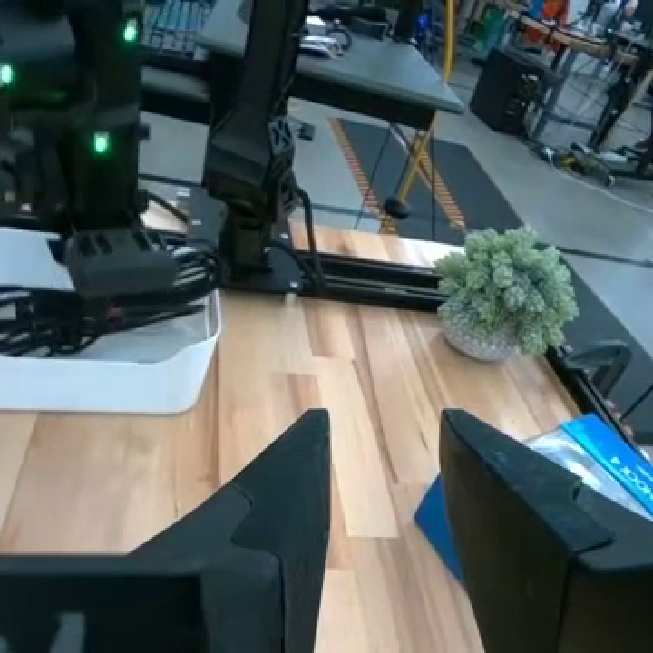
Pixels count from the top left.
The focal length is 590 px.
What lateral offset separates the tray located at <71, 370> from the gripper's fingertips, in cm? left by 20.7 cm
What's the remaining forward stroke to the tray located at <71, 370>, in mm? 294 mm
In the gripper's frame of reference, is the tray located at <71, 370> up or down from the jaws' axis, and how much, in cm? down by 12.3 cm
